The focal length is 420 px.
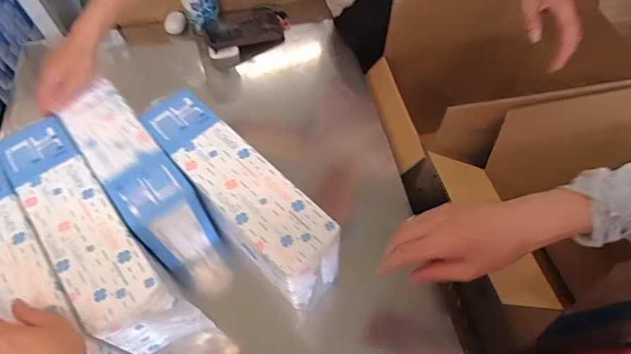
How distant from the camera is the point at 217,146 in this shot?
57.5 cm

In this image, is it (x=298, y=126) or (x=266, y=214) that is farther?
(x=298, y=126)

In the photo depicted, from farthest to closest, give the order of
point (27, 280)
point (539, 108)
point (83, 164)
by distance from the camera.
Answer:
point (539, 108) → point (83, 164) → point (27, 280)

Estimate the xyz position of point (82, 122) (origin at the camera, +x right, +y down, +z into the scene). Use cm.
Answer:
(-33.4, -7.9, 60.4)

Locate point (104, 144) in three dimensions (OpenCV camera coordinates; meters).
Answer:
(-0.290, -0.045, 0.581)

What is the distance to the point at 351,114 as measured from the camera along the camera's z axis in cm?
103.9

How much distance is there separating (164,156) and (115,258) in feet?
0.488

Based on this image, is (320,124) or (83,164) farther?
(320,124)

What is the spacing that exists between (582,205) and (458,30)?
605 mm

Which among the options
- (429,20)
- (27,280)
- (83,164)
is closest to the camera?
(27,280)

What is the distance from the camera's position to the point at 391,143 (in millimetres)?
813

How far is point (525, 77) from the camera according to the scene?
3.355 ft

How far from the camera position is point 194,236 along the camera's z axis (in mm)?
614

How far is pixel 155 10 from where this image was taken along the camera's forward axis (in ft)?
2.978

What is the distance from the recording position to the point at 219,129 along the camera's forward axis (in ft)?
1.944

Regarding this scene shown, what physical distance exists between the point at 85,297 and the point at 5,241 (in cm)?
13.3

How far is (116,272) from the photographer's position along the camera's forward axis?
485mm

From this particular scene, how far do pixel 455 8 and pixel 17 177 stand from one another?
2.575 ft

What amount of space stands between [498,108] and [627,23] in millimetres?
949

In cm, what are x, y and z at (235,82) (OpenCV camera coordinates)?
(-19.1, -22.5, 100.7)

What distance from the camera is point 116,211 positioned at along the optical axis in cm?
53.1

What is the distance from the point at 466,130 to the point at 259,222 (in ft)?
1.184
